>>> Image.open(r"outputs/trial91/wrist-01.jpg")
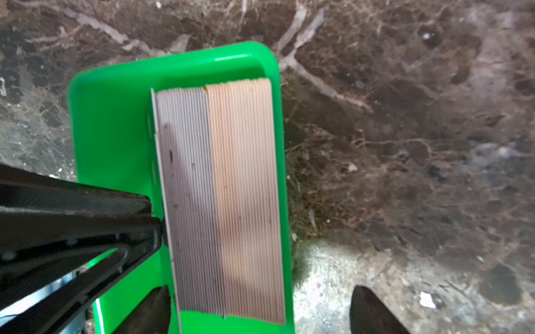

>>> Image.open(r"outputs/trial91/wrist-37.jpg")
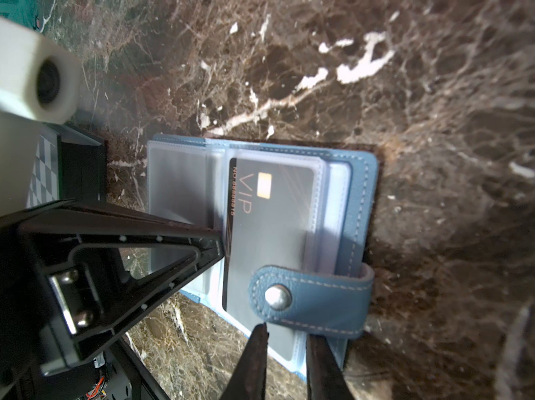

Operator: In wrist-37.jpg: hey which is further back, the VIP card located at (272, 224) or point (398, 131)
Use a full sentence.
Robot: Comparing the VIP card located at (272, 224) with point (398, 131), the object at greater depth is the VIP card located at (272, 224).
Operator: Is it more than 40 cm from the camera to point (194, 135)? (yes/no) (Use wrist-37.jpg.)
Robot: no
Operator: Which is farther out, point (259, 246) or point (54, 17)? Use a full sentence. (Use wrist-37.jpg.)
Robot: Of the pair point (259, 246) and point (54, 17), the one farther out is point (54, 17).
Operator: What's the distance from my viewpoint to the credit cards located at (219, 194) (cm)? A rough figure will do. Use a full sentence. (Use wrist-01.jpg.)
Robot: From the lens, the credit cards located at (219, 194) is about 10 cm away.
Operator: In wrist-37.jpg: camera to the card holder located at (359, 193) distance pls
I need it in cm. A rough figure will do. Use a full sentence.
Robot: Relative to the camera, the card holder located at (359, 193) sits at a depth of 8 cm.
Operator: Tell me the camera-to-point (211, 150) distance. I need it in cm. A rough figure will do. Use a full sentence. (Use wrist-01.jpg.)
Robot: The depth of point (211, 150) is 10 cm.
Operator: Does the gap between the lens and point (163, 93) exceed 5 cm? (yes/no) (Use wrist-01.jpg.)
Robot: yes
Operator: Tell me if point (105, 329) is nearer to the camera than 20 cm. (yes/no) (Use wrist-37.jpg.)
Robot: yes
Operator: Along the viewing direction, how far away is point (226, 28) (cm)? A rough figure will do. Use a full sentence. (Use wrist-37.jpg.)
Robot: Point (226, 28) sits 13 cm from the camera.
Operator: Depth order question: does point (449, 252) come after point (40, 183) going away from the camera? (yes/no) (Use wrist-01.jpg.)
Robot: yes
